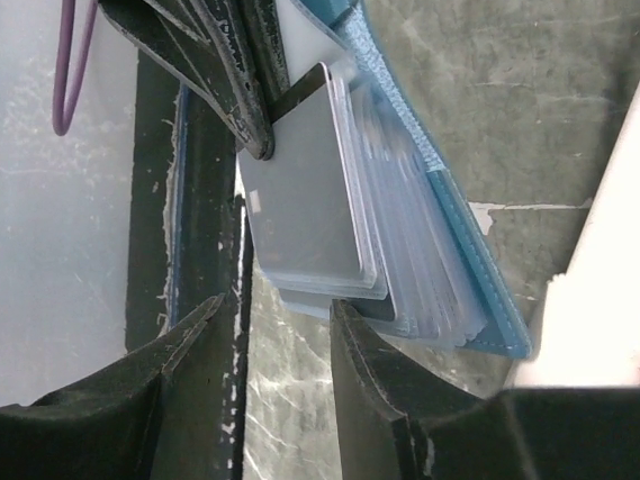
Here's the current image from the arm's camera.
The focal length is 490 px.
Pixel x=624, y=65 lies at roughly 17.8 cm from the camera.
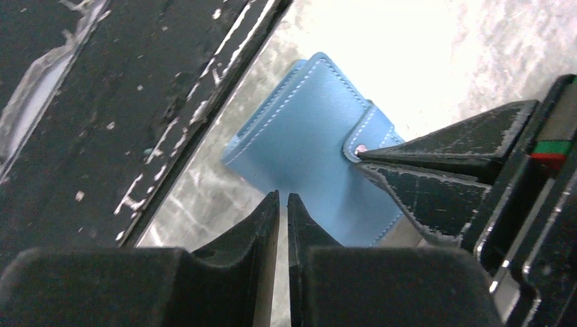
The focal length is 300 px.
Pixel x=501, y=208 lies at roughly 7.3 cm from the camera.
